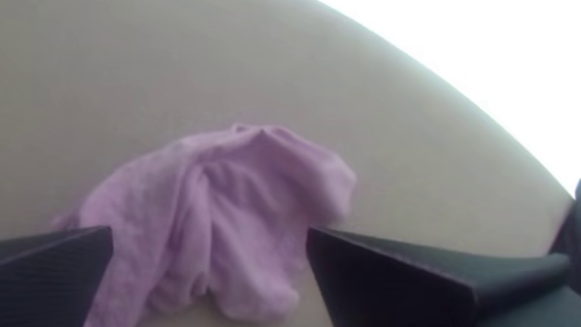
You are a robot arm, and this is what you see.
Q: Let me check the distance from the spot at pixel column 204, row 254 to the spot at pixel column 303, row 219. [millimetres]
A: 69mm
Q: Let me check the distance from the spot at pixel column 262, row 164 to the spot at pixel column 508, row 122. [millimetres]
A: 237mm
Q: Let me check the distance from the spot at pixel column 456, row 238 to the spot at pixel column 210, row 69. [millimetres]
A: 230mm
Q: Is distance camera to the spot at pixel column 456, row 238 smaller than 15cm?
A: no
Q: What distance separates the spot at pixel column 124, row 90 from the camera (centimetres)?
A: 24.0cm
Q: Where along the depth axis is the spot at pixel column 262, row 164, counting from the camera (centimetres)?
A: 21.7cm
